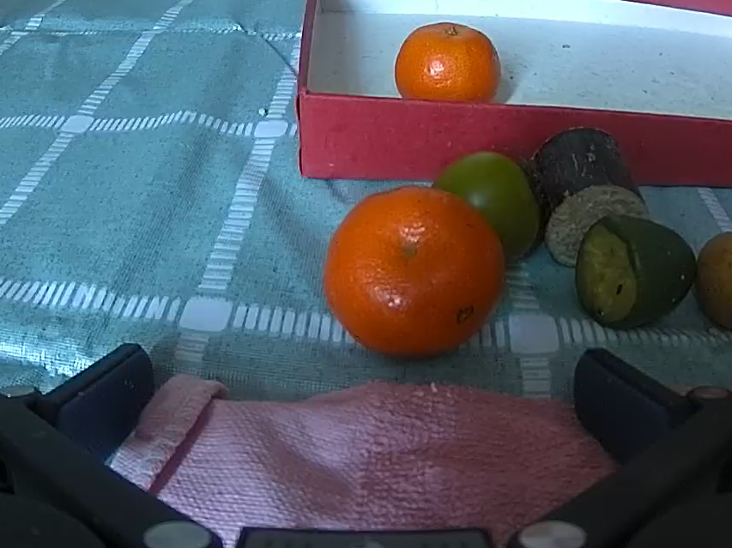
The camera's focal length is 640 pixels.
[INFO] true width of the orange @ (414, 262) (centimetres): 4.3
[INFO] distance camera to the red box @ (580, 38) (centimetres): 34.9
